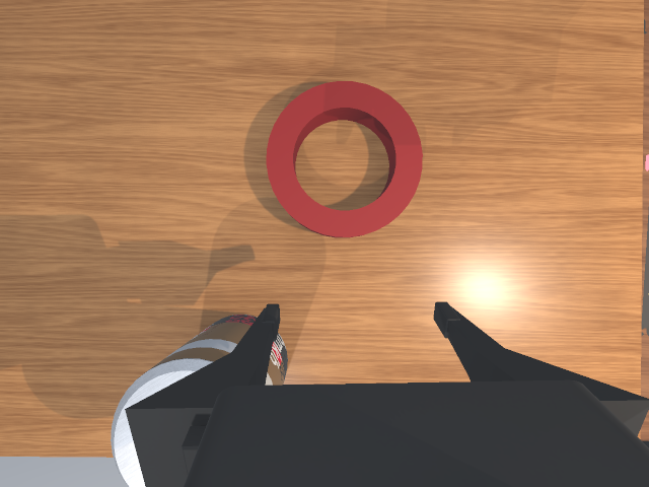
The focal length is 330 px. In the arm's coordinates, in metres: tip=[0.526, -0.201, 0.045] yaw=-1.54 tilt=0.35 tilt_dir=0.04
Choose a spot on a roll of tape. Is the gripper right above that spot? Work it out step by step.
Roll of tape: at (361, 112)
Going straight down, the gripper lands at: (340, 281)
Gap right in the image ≈ 0.016 m
Gap up in the image ≈ 0.129 m
Image right, in the arm's axes = (cos(yaw), sin(yaw)) = (cos(-1.54), sin(-1.54)) = (0.031, -1.000)
Image up, in the arm's axes = (-sin(yaw), cos(yaw)) = (1.000, 0.031)
Move = gap right × image right + gap up × image up = 0.016 × (0.031, -1.000) + 0.129 × (1.000, 0.031) = (0.129, -0.012) m
New position = tip + move = (0.526, -0.201) + (0.129, -0.012) = (0.655, -0.213) m
Distance to move = √(0.129² + (-0.012)²) = 0.130 m
Lined up (within 0.02 m)? 0.130 ≥ 0.02, so no
